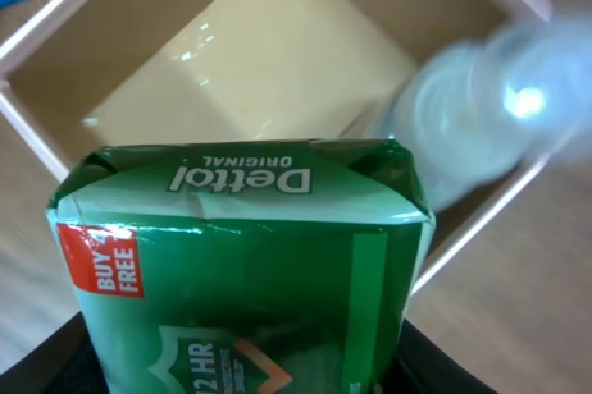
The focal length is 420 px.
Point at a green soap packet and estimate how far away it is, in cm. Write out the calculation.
Position in the image: (245, 246)
Endpoints: (68, 267), (419, 267)
Size in the image = 419 - 68 = 351 px
True size ≈ 4.9 cm
Depth = focal length · true size / size in the image = 420 · 4.9 / 351 = 5.9 cm
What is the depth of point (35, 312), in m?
0.268
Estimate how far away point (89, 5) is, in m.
0.192
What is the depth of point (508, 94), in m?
0.102
